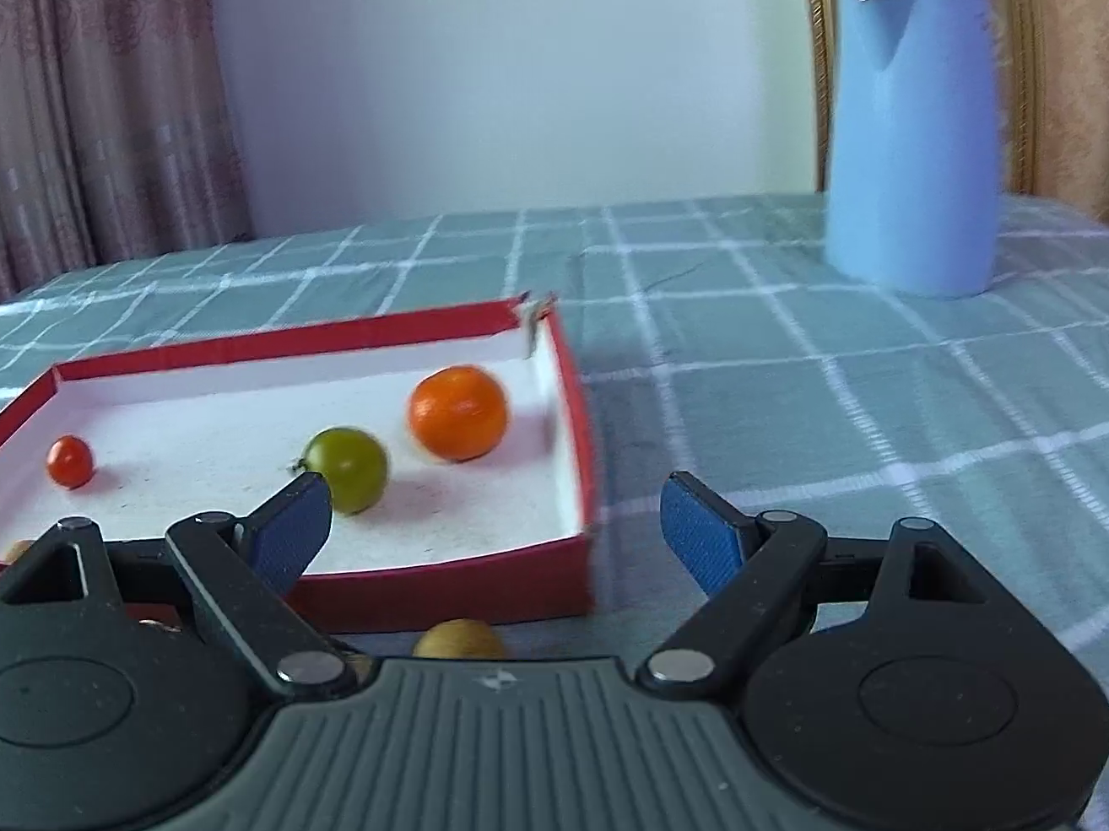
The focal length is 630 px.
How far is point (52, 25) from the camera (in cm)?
84.5
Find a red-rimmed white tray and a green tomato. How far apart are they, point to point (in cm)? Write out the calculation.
Red-rimmed white tray: pixel (201, 425), depth ≈ 31.5 cm
Green tomato: pixel (346, 455), depth ≈ 23.5 cm
Offset across the image ≈ 10.3 cm
Depth offset = 31.5 − 23.5 = 8.0 cm
Distance = √(offset across the image² + depth offset²) = √(10.3² + 8.0²) = 13.0 cm
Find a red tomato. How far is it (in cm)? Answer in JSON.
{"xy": [70, 463], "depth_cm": 26.0}
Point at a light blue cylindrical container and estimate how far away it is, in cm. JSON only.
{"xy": [914, 155], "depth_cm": 35.1}
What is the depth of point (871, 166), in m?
0.383
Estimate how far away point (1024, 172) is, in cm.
74.3
